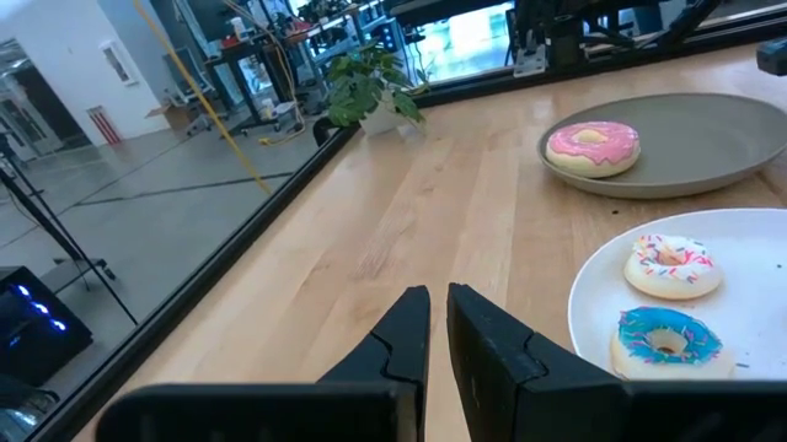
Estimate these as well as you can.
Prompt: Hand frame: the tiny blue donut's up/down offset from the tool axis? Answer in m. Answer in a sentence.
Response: The gripper's vertical error to the tiny blue donut, expressed in its own frame, is 0.077m down.

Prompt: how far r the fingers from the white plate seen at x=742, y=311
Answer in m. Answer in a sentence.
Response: Right now, the white plate is 0.228m from the gripper tips.

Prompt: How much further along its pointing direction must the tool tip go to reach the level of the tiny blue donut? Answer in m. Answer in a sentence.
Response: The remaining forward travel before the fingers are even with the tiny blue donut is 0.077m.

